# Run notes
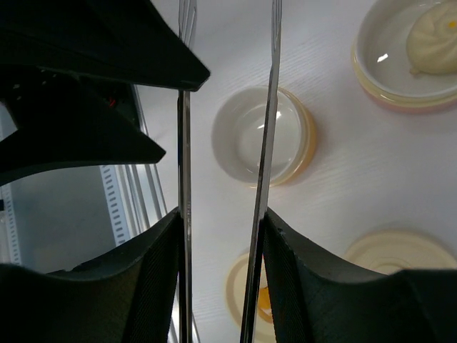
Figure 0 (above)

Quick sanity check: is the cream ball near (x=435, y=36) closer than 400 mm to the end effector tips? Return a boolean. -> true
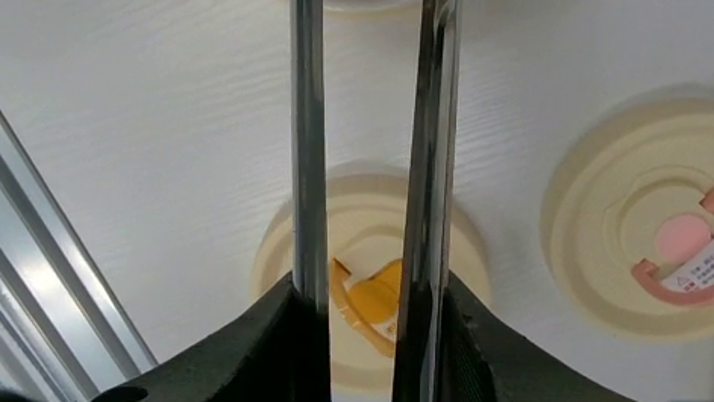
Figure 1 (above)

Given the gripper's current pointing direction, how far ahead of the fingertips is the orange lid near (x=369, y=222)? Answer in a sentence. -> The forward offset of the orange lid near (x=369, y=222) from the gripper's fingertips along the approach axis is 83 mm.
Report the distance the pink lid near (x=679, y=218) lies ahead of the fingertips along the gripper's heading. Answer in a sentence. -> The remaining forward travel before the fingers are even with the pink lid near (x=679, y=218) is 76 mm.
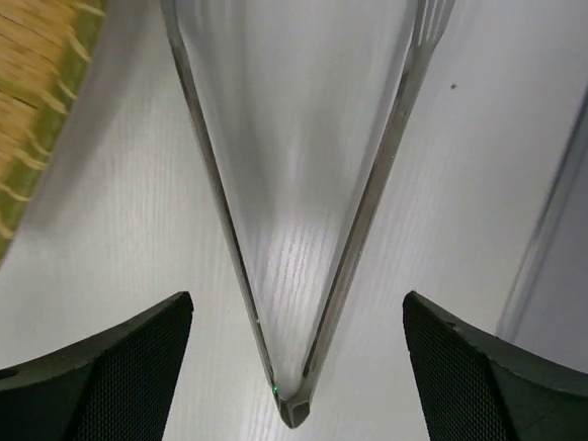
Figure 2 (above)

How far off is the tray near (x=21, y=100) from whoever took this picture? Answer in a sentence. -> From the viewpoint of this photo, the tray near (x=21, y=100) is 163 mm away.
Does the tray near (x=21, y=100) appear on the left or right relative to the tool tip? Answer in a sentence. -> In this image, the tray near (x=21, y=100) sits on the gripper's left.
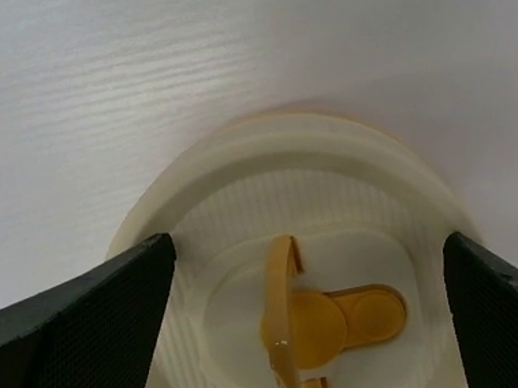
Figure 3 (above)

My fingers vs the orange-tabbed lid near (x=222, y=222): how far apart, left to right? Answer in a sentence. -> For the fingers to line up with the orange-tabbed lid near (x=222, y=222), the hand should shift 22 mm left.
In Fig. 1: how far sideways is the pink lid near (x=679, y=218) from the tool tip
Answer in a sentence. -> The left/right gap between the gripper fingers and the pink lid near (x=679, y=218) measures 133 mm right.
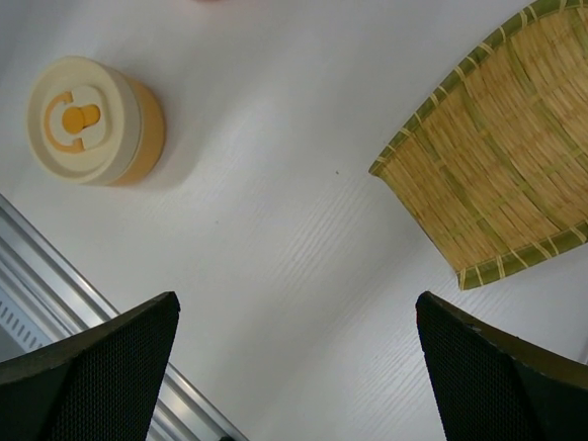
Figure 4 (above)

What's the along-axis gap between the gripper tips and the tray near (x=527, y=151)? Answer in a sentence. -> The axial distance from the jaws to the tray near (x=527, y=151) is 178 mm.
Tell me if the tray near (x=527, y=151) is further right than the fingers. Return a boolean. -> true
